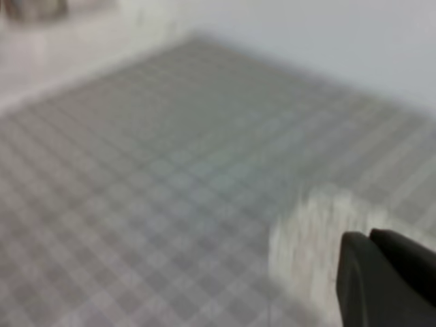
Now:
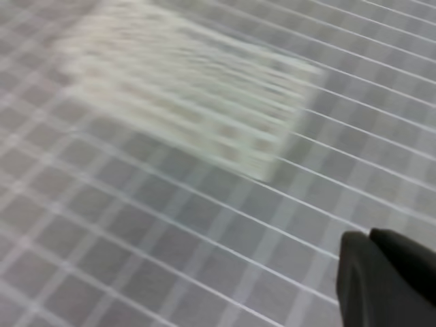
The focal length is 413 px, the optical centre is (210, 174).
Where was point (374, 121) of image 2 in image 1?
out of view
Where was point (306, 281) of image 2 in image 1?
out of view
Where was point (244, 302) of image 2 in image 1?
out of view
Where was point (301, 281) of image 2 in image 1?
out of view
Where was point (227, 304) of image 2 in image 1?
out of view
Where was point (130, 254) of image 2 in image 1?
out of view
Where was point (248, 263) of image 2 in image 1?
out of view
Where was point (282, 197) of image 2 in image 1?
out of view
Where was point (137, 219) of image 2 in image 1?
out of view
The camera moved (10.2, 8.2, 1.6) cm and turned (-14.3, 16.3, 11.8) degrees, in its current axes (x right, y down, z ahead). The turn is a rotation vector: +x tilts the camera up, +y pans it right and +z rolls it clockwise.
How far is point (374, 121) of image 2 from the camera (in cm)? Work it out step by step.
In image 1: out of view, so can't triangulate
Depth ≈ 45.1 cm
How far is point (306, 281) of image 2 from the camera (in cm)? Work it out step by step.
In image 1: out of view, so can't triangulate
Depth ≈ 35.0 cm
